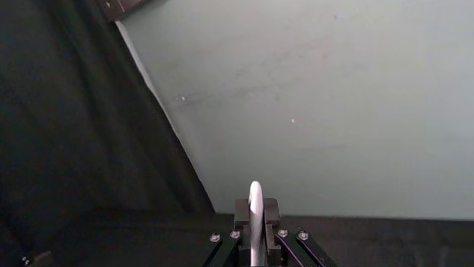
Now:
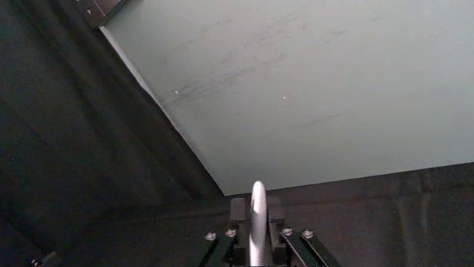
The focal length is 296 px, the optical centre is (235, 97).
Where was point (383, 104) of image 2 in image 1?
[390, 143]
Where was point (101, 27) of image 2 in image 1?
[117, 21]
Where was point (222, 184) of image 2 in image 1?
[213, 197]
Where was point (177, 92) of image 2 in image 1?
[183, 98]
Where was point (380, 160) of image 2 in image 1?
[377, 197]
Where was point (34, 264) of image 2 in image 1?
[25, 262]
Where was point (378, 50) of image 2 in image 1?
[394, 90]
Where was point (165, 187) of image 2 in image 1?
[155, 192]
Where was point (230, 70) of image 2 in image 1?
[242, 85]
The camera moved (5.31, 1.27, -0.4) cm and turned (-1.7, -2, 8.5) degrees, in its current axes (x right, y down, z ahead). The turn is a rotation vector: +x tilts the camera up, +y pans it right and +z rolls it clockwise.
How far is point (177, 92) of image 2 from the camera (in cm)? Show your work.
In image 1: (183, 98)
Lens distortion: small
Without the rotation = (183, 98) rotated by (1.7, 2, -8.5) degrees = (194, 96)
Shift in x = 194 - 177 = 17 px
Pixels from centre = 194 - 235 = -41 px
Depth = (focal length · move right - pixels from centre · move ahead) / shift = (296 · 5.31 - (-41) · (-0.4)) / 17 = (1571.76 - 16.4) / 17 = 1555.36 / 17 = 91.5 cm
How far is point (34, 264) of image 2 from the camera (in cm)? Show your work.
In image 1: (25, 262)
Lens distortion: small
Without the rotation = (25, 262) rotated by (1.7, 2, -8.5) degrees = (68, 274)
Shift in x = 68 - 34 = 34 px
Pixels from centre = 68 - 235 = -167 px
Depth = (focal length · move right - pixels from centre · move ahead) / shift = (296 · 5.31 - (-167) · (-0.4)) / 34 = (1571.76 - 66.8) / 34 = 1504.96 / 34 = 44.3 cm
